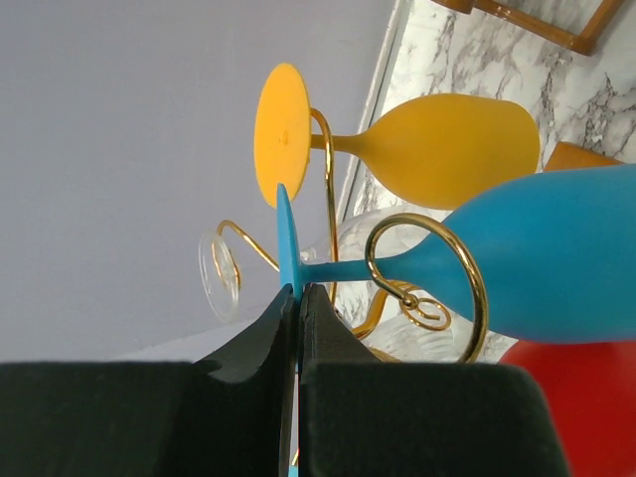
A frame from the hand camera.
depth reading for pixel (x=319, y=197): 71.1 centimeters
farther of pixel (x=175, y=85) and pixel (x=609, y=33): pixel (x=175, y=85)
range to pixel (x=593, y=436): 17.0 centimeters
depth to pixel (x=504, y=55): 43.5 centimeters
